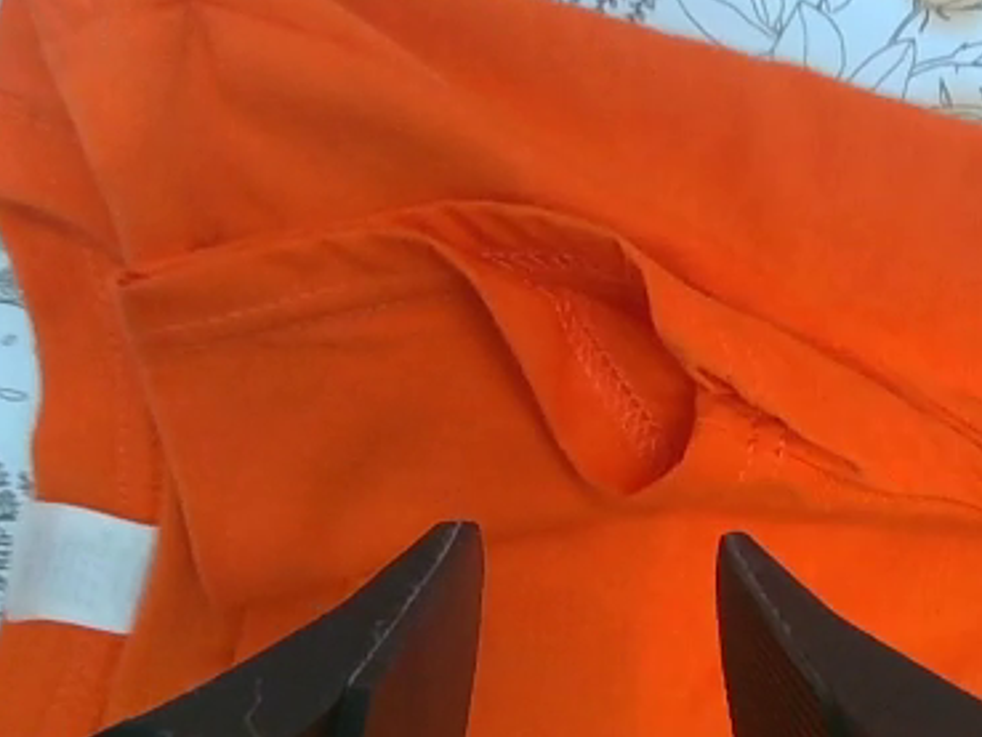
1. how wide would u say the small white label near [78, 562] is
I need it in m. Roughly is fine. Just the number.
0.03
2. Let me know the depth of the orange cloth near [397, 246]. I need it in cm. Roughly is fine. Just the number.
21
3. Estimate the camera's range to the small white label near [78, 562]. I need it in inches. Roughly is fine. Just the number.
9
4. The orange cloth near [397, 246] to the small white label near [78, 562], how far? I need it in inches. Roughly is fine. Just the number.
4
